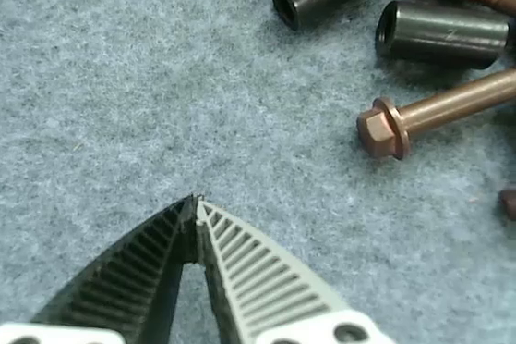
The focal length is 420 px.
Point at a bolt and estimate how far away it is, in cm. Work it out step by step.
Location: (433, 113)
Endpoints: (359, 135), (499, 103)
Size in the image = √((499 - 359)² + (135 - 103)²) = 144 px
Real size ≈ 4.2 cm
Depth = focal length × real size / size in the image = 420 × 4.2 / 144 = 12.2 cm
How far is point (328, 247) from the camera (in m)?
0.14
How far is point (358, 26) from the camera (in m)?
0.14
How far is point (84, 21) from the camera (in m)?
0.14
